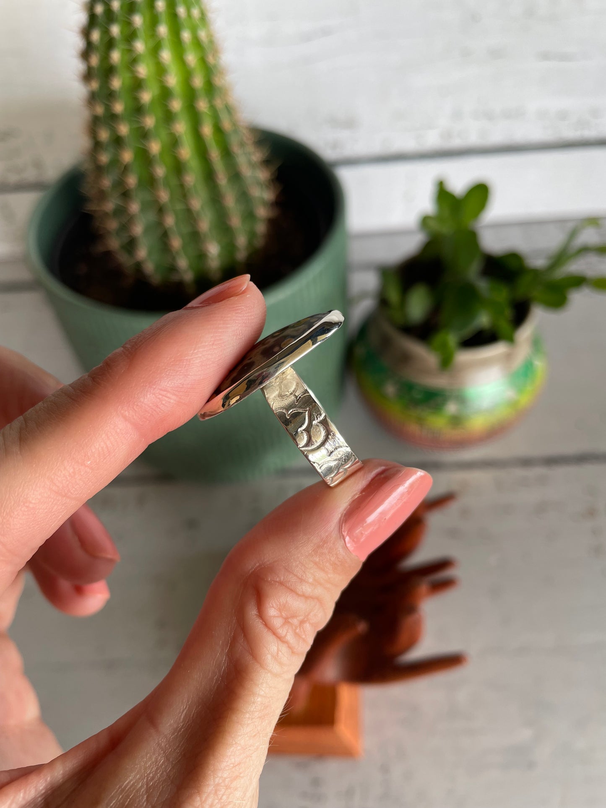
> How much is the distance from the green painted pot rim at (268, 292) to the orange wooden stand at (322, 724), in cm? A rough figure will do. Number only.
16
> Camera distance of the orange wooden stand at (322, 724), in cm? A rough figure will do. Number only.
35
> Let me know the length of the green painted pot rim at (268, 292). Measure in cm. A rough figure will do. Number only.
12
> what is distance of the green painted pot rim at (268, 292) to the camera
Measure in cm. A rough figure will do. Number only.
33
